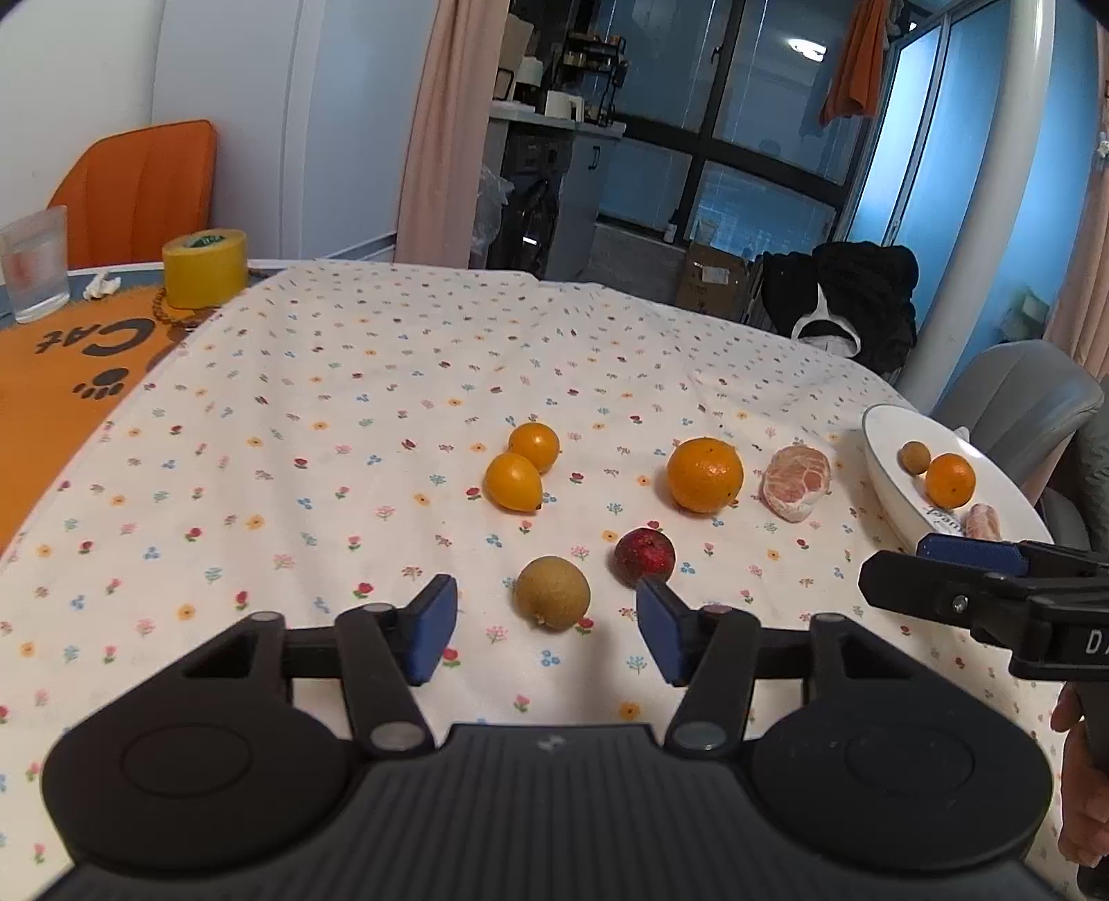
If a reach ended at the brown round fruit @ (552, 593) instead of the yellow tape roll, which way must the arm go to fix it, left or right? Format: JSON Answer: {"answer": "left"}
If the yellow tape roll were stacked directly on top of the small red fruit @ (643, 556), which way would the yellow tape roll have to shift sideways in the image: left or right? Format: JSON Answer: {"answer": "right"}
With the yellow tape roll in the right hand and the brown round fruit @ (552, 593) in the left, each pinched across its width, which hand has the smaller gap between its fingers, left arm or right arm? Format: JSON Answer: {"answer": "left arm"}
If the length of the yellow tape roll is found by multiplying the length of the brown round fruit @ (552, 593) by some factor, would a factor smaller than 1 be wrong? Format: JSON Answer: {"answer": "yes"}
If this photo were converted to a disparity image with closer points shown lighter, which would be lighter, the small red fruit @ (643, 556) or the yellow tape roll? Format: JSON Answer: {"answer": "the small red fruit"}
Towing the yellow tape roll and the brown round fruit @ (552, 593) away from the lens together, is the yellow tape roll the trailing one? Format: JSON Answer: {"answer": "no"}
